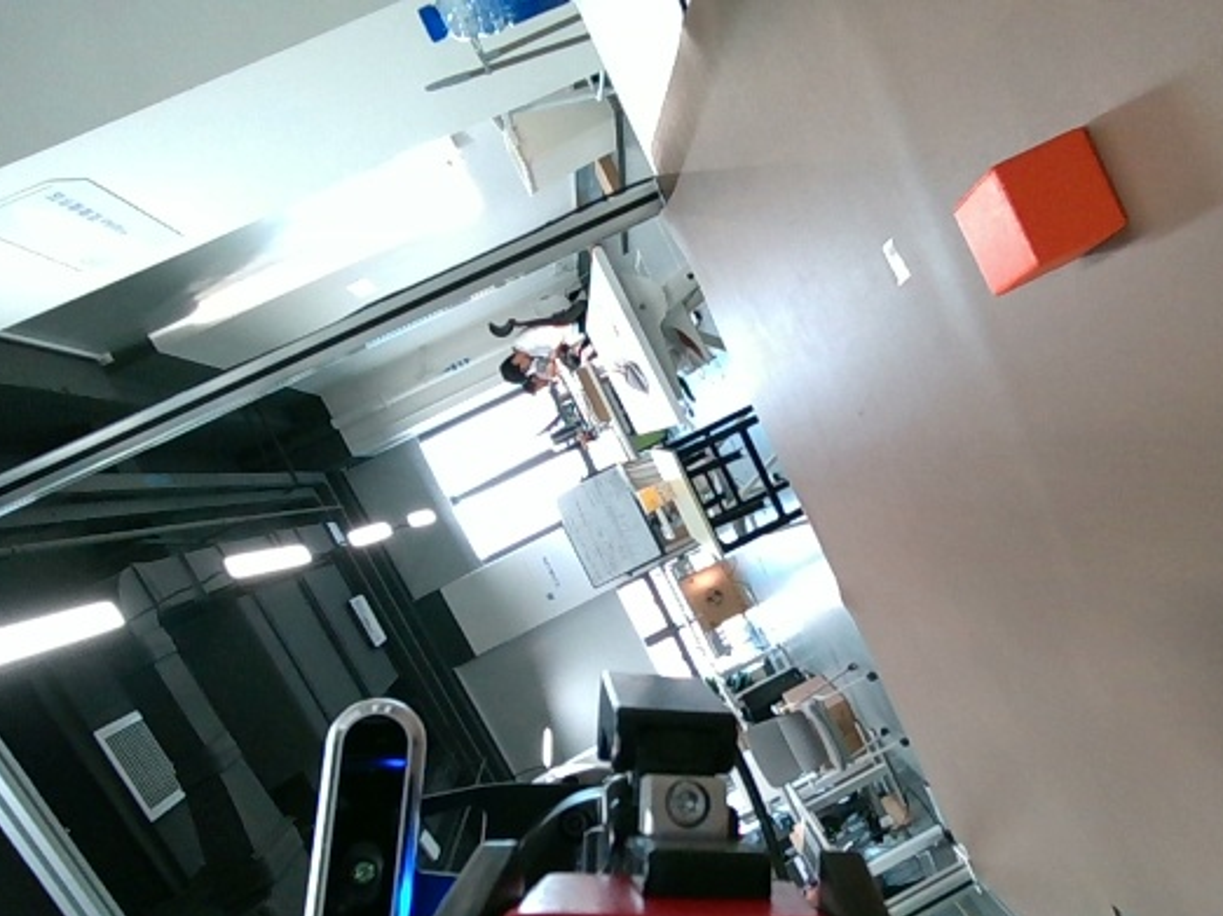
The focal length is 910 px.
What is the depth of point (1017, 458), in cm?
62.2
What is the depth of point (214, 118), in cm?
237.8
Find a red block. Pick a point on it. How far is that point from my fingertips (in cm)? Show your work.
Where the fingertips would meet: pixel (679, 896), depth ~ 16.4 cm
Red block: pixel (1043, 204), depth ~ 40.7 cm
Ahead = object depth - fingertip depth = 40.7 - 16.4 = 24.3 cm
Right of the fingertips ~ 14.8 cm
Down from the fingertips ~ -22.3 cm
Distance = sqrt(ahead**2 + right**2 + down**2) = sqrt(24.3**2 + 14.8**2 + (-22.3)**2) = 36.1 cm
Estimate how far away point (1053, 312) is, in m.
0.499
